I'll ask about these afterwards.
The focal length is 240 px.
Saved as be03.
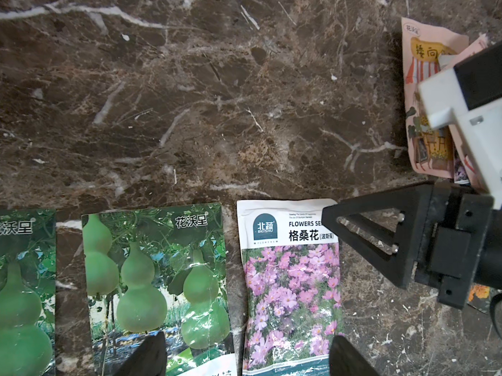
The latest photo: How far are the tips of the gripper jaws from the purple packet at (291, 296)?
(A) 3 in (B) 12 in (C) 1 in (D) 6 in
D
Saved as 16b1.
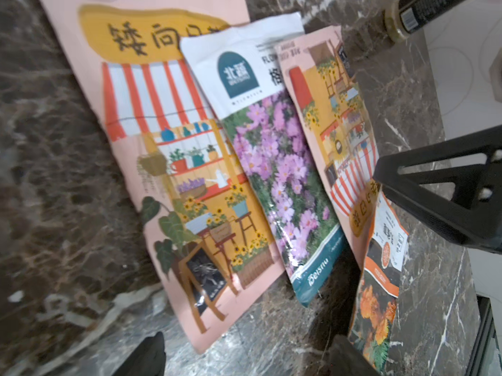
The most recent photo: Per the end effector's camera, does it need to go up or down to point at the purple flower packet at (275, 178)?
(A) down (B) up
B
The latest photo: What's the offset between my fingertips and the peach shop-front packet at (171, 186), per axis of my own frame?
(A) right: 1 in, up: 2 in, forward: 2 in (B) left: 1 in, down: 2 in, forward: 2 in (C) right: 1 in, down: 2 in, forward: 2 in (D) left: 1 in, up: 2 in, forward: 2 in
D
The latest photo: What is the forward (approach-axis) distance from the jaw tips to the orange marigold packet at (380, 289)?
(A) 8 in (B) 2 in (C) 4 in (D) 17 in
C
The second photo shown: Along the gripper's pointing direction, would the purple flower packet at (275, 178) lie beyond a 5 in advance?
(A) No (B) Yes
A
